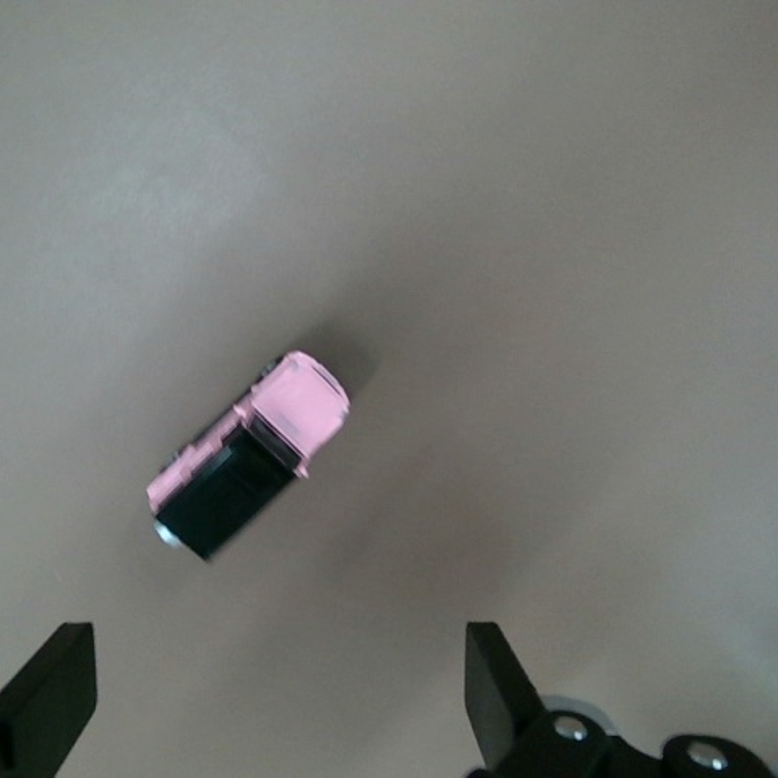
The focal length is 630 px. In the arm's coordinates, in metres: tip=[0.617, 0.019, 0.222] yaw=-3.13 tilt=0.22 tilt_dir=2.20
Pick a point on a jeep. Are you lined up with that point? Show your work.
Jeep: at (253, 456)
Where the gripper would land: (256, 419)
Gap right in the image: about -0.002 m
Gap up in the image: about -0.017 m
Image right, in the arm's axes = (cos(yaw), sin(yaw)) = (cos(-3.13), sin(-3.13)) = (-1.000, -0.012)
Image up, in the arm's axes = (-sin(yaw), cos(yaw)) = (0.012, -1.000)
Move = gap right * image right + gap up * image up = -0.002 * (-1.000, -0.012) + (-0.017) * (0.012, -1.000) = (0.002, 0.017) m
New position = tip + move = (0.617, 0.019) + (0.002, 0.017) = (0.619, 0.036) m
Distance to move = sqrt(0.002^2 + 0.017^2) = 0.017 m
Lined up (within 0.02 m)? 0.017 < 0.02, so yes
